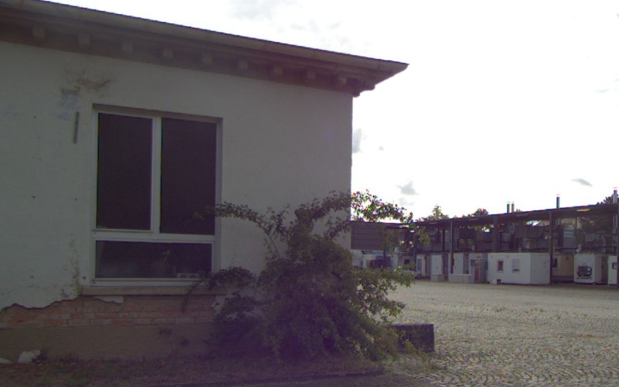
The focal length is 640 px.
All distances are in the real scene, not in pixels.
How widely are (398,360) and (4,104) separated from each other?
5834 mm

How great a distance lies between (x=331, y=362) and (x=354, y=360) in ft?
1.09

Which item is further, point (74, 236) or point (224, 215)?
point (224, 215)

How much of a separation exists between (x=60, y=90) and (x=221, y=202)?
7.65ft

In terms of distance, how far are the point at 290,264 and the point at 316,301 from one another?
0.57m

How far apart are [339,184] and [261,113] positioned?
1522 millimetres

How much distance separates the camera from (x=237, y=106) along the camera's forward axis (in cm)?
903

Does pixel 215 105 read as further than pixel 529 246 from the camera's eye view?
No

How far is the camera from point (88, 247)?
820cm

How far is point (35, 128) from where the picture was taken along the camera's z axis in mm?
7963

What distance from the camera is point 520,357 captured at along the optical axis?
9287 millimetres

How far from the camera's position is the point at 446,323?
1445 cm

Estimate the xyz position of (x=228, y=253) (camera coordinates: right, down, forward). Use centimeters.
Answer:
(-111, 80, 881)

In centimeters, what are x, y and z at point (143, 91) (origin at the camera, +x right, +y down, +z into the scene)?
(-213, -124, 853)

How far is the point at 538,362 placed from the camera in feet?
28.6

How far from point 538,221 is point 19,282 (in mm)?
63859

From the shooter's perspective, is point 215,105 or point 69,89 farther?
point 215,105

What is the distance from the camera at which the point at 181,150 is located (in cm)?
1503

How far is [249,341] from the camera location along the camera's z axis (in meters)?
8.83

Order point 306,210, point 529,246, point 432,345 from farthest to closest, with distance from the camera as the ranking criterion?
point 529,246 > point 432,345 > point 306,210

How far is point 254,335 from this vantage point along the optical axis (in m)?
8.61

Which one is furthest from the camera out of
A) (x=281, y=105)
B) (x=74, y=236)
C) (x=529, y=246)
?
(x=529, y=246)

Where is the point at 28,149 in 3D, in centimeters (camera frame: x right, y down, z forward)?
(-337, -50, 795)
